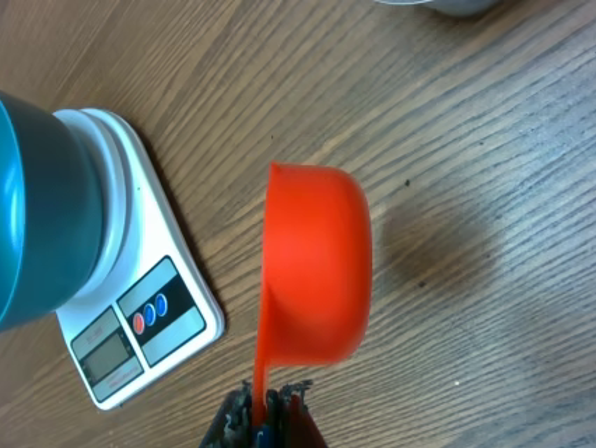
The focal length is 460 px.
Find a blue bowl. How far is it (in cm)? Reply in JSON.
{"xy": [7, 184], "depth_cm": 36.3}
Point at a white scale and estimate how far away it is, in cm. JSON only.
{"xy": [142, 317], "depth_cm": 31.8}
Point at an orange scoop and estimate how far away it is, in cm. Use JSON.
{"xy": [318, 251], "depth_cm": 12.0}
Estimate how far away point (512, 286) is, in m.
0.201
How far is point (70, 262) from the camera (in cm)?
28.2
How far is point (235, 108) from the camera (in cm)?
29.2
